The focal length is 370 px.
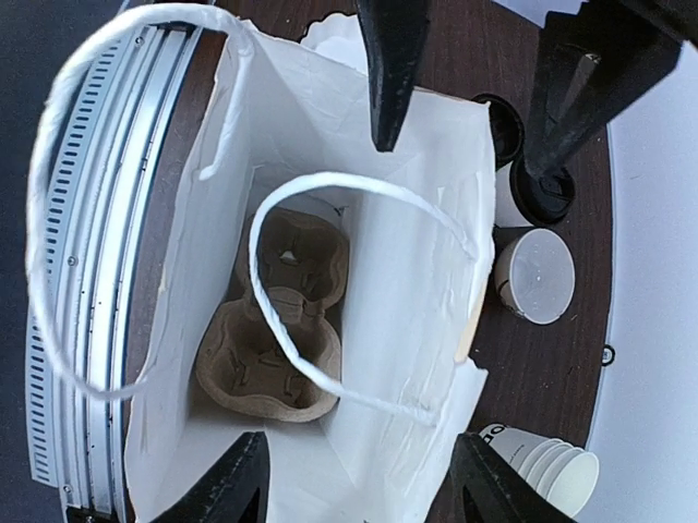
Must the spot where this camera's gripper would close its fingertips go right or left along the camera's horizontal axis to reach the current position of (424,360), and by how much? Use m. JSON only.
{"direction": "right", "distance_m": 0.033}

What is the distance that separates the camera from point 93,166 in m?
0.330

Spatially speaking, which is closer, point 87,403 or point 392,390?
point 392,390

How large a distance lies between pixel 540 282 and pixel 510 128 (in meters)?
0.205

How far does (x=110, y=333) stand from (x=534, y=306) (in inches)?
19.63

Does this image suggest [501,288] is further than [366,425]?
Yes

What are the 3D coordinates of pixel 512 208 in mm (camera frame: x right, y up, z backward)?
(166, 53, -365)

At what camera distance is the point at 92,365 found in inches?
12.49

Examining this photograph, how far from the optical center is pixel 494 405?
0.451m

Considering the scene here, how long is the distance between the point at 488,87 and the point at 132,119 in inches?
18.83

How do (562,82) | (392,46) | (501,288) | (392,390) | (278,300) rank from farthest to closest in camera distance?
(501,288) > (278,300) > (392,390) > (562,82) > (392,46)

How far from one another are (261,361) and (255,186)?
0.561ft

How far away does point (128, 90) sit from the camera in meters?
0.344

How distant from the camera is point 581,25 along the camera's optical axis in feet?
0.346

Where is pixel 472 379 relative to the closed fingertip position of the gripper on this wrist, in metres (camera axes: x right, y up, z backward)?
(0.049, 0.003, -0.055)

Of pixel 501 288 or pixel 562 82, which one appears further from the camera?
pixel 501 288

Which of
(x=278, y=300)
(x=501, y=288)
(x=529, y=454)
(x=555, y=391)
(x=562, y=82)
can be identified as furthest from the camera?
(x=555, y=391)

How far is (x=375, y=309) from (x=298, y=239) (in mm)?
161

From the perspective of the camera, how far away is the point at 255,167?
33.3 cm

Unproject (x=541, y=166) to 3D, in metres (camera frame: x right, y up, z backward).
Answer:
(0.077, 0.038, -0.137)

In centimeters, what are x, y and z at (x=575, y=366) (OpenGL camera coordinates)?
(35.2, -17.2, -50.1)

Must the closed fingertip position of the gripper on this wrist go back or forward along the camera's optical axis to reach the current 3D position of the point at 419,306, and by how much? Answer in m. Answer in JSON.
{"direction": "forward", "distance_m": 0.104}

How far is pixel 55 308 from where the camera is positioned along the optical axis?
308mm

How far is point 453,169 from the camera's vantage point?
18.2cm

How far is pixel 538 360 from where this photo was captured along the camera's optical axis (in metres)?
0.477

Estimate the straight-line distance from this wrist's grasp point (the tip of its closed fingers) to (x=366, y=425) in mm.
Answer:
127

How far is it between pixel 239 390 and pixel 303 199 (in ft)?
0.691
